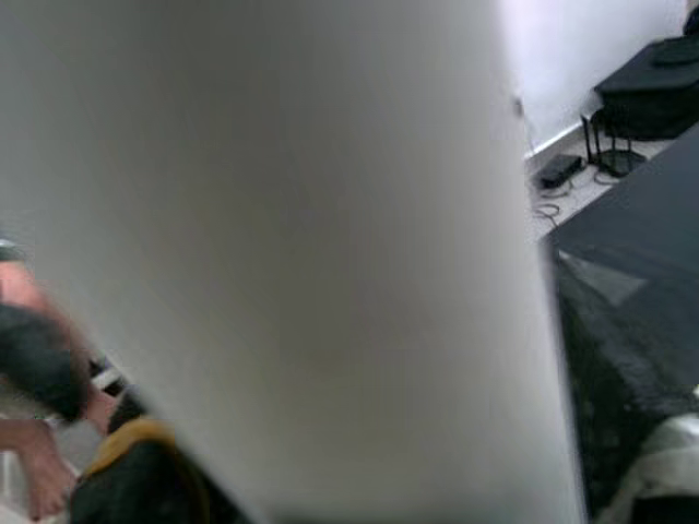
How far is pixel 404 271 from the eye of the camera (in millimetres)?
52

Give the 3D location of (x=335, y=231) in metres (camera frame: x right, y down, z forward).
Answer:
(-0.002, -0.003, 0.048)

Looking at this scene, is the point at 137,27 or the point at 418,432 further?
the point at 418,432

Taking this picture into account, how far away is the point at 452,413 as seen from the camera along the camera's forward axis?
0.062 meters

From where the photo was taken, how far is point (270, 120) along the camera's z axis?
0.142 ft

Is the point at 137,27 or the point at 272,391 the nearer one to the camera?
the point at 137,27

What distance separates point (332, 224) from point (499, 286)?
1.9 cm

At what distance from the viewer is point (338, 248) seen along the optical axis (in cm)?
4.9

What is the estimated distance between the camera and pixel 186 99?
0.138ft

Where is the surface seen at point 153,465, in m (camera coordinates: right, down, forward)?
(-0.027, 0.028, 0.060)

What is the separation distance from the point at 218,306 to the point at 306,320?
1.0 centimetres

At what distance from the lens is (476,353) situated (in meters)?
0.045

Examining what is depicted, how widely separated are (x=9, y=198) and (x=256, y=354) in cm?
3.5

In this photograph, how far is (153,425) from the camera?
0.201ft

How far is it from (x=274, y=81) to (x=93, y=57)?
0.017m

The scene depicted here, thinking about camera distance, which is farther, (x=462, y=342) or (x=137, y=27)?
(x=462, y=342)

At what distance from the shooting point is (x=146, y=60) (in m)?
0.041

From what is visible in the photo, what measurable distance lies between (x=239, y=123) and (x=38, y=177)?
0.082 feet

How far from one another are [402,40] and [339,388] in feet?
0.137

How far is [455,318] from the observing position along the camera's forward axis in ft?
0.186

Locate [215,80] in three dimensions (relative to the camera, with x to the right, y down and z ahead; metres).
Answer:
(-0.013, -0.017, 0.042)
